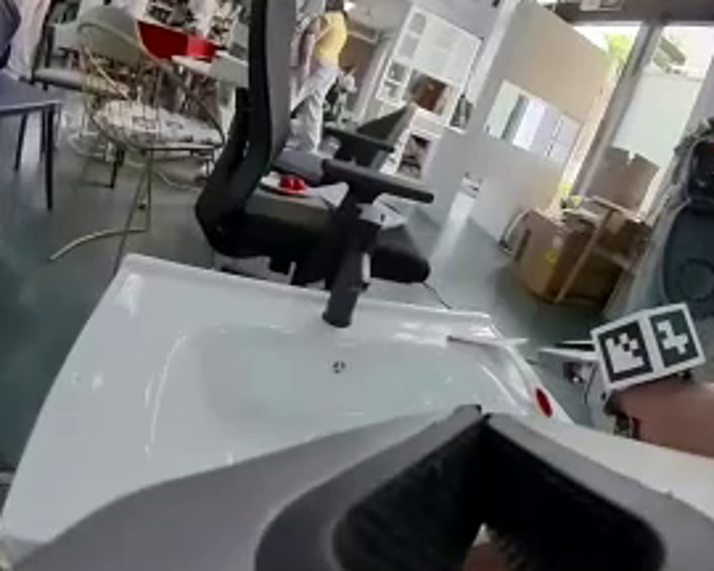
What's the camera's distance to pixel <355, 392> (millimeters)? That's 497 mm.
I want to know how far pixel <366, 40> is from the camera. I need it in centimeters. It's about 525.7 cm away.
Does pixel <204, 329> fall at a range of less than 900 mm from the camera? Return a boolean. true
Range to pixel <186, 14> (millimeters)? The camera is 3639 mm from pixel <186, 14>.
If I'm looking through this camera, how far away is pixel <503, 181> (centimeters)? Depth: 314.7 cm.
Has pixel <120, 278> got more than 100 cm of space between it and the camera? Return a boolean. false
